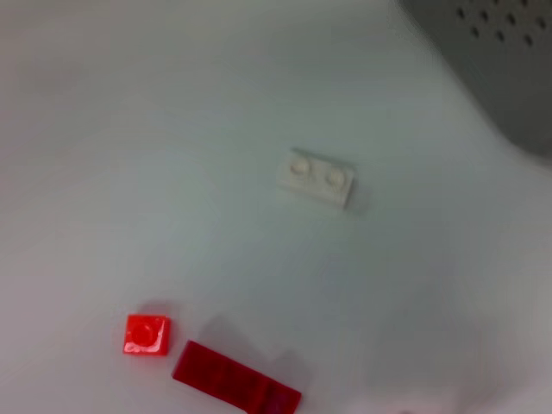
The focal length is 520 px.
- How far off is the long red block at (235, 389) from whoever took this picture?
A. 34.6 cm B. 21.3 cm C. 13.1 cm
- B.
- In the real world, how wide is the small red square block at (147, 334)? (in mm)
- 18 mm.
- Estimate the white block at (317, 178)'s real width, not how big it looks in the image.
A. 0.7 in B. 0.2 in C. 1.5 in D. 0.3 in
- A.
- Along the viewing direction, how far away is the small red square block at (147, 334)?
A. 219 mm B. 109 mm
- A.
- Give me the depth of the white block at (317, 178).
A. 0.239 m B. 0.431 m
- A.
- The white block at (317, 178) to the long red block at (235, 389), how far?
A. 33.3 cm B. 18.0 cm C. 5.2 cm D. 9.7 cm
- D.
